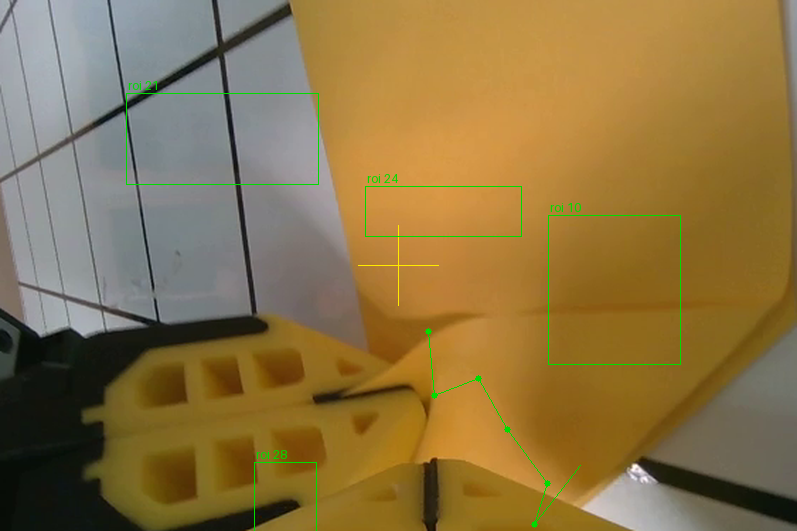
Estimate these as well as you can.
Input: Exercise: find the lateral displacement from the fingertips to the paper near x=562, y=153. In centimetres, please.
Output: 2cm to the right.
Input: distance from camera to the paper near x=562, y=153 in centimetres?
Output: ~10cm.
